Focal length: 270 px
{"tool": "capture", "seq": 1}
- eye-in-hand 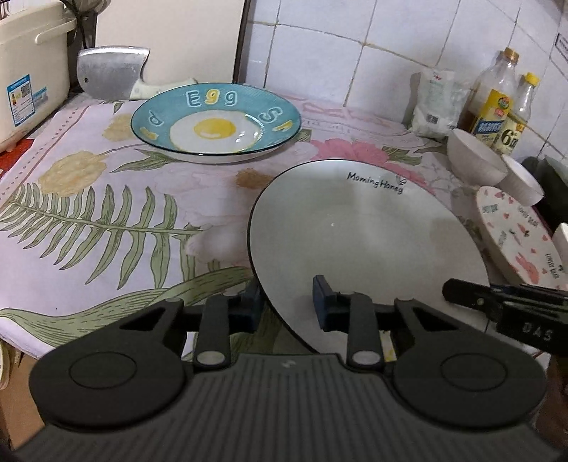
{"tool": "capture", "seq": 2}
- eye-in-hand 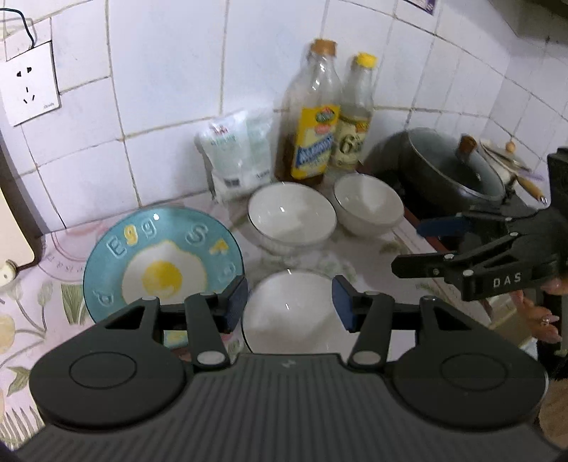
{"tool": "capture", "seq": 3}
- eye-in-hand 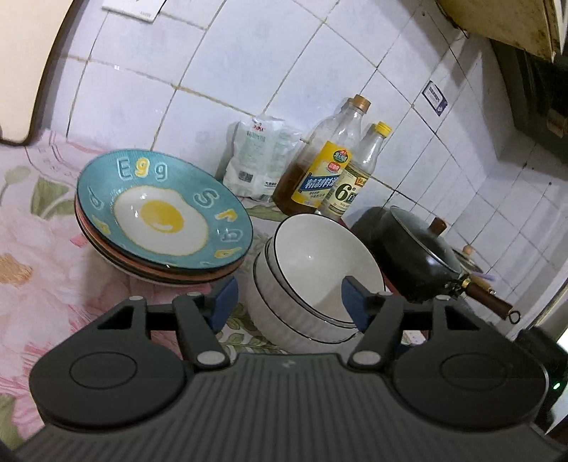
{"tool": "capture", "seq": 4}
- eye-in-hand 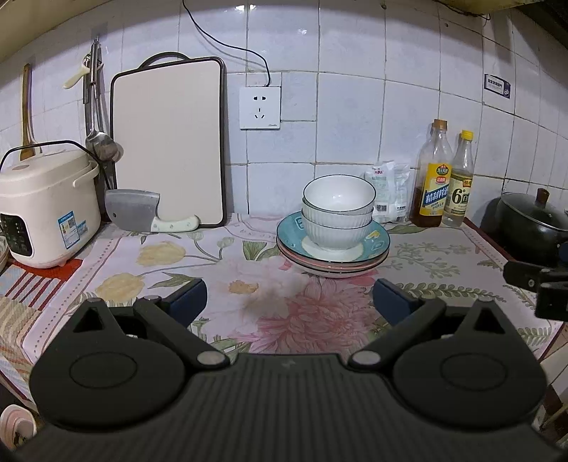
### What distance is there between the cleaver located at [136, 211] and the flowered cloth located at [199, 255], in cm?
21.3

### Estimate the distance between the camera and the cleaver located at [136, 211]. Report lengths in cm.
53.8

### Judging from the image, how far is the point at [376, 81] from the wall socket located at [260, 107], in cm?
26.6

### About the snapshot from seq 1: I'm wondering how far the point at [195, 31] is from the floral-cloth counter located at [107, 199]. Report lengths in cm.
29.1

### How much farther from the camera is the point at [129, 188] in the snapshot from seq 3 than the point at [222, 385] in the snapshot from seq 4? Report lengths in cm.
22.1

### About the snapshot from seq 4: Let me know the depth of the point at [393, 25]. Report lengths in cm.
44.7

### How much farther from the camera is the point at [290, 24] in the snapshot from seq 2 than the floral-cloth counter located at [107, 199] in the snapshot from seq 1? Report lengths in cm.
10.6

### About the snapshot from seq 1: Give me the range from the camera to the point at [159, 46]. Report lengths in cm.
31.6

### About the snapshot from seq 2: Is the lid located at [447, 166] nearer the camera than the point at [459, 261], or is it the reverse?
point at [459, 261]

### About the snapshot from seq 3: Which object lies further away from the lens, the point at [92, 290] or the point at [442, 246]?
point at [442, 246]

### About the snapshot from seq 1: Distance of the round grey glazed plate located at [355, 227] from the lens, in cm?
22.1

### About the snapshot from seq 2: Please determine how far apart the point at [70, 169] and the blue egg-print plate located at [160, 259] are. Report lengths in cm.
20.3

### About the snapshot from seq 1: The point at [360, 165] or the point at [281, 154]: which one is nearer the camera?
point at [360, 165]

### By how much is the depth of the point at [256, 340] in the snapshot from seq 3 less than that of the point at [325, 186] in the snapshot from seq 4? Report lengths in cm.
22.5

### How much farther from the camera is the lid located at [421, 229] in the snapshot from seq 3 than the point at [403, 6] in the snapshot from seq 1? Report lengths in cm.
27.1

